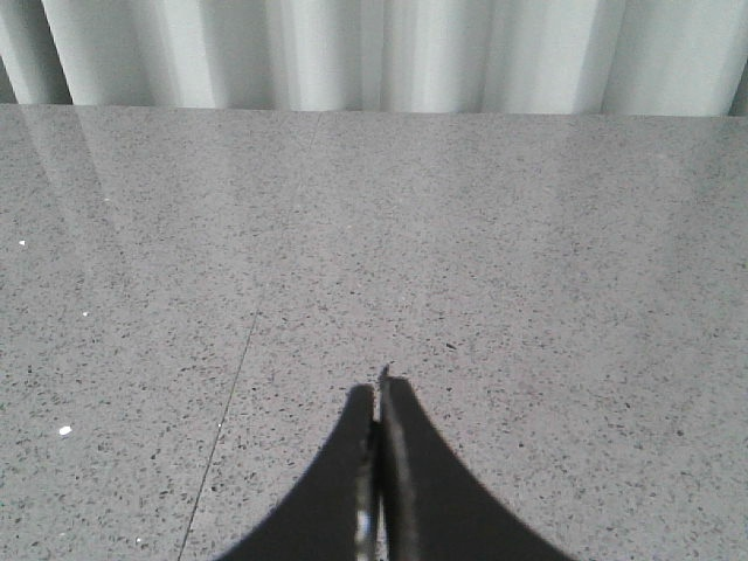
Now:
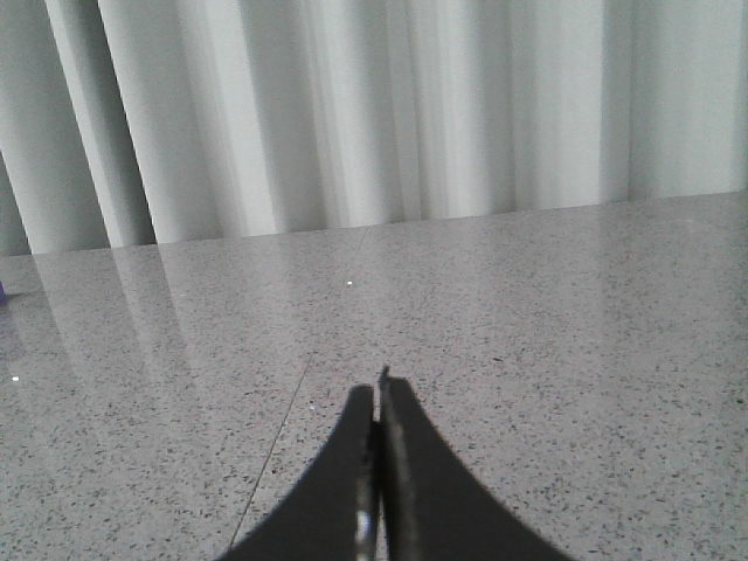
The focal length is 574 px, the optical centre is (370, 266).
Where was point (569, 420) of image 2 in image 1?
[516, 442]
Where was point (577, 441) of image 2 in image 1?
[522, 473]
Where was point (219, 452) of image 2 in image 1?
[155, 454]
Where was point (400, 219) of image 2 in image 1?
[357, 105]
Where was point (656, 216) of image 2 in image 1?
[628, 143]
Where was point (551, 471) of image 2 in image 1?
hidden
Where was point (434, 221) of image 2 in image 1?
[394, 115]
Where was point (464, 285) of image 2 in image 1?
[422, 227]
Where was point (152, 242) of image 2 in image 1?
[67, 101]
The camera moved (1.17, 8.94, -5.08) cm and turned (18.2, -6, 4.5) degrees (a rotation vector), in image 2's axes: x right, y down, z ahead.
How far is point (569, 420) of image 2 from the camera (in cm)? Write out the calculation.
In image 1: (516, 442)
Lens distortion: small
Without the rotation = (516, 442) rotated by (-18.2, 6, -4.5) degrees = (638, 665)
Disparity in y = 665 − 420 = 245 px
Pixels from centre = 665 − 266 = 399 px
Depth = (focal length × move down − pixels from centre × move ahead) ÷ disparity = (574 × 8.94 − 399 × (-5.08)) ÷ 245 = (5131.56 − (-2026.92)) ÷ 245 = 7158.48 ÷ 245 = 29.2 cm
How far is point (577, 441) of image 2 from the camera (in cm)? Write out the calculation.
In image 1: (522, 473)
Lens distortion: small
Without the rotation = (522, 473) rotated by (-18.2, 6, -4.5) degrees = (654, 710)
Disparity in y = 710 − 441 = 269 px
Pixels from centre = 710 − 266 = 444 px
Depth = (focal length × move down − pixels from centre × move ahead) ÷ disparity = (574 × 8.94 − 444 × (-5.08)) ÷ 269 = (5131.56 − (-2255.52)) ÷ 269 = 7387.08 ÷ 269 = 27.5 cm
